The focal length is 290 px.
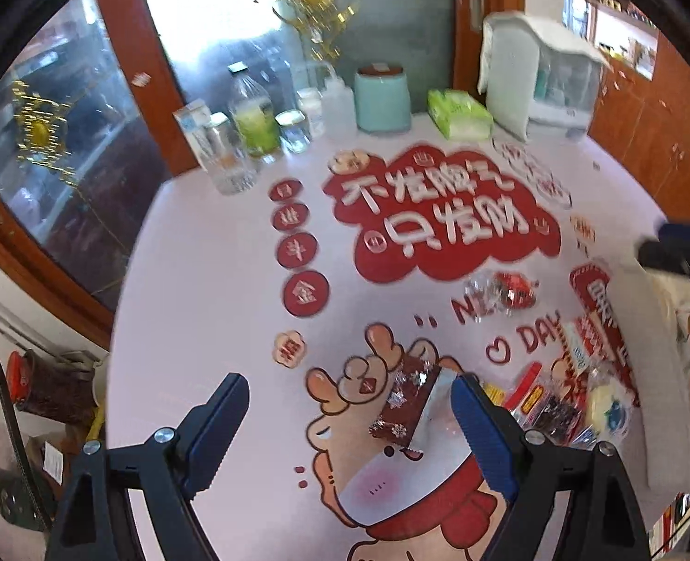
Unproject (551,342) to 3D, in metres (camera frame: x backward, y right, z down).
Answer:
(-0.247, 0.226, 0.063)

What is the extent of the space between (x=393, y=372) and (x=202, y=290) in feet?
0.839

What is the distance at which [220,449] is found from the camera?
7.6 centimetres

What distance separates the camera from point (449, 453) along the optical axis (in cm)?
20.6

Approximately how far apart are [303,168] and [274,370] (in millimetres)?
342

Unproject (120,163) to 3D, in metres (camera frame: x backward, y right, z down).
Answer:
(-1.050, -1.162, -0.638)

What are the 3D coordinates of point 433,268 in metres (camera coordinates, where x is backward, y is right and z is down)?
(-0.317, 0.101, -0.014)

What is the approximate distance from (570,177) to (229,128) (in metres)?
0.646

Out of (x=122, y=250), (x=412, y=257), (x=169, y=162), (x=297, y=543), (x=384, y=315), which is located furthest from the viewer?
(x=122, y=250)

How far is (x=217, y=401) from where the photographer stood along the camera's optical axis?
0.084 metres

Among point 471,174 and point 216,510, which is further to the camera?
point 471,174

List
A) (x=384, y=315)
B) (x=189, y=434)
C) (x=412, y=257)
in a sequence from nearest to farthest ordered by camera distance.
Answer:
1. (x=189, y=434)
2. (x=384, y=315)
3. (x=412, y=257)

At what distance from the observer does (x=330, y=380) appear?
0.847 ft

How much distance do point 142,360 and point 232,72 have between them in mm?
457

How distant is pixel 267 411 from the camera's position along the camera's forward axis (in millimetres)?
246

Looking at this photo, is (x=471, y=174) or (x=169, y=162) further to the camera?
(x=169, y=162)

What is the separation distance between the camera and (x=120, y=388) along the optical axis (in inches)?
10.61

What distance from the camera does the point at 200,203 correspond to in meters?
0.450

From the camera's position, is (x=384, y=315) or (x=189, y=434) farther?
(x=384, y=315)

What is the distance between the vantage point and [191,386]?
267 millimetres

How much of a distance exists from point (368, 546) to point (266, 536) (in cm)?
9.4

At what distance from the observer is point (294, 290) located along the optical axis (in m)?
0.321

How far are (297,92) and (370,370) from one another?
1.665ft
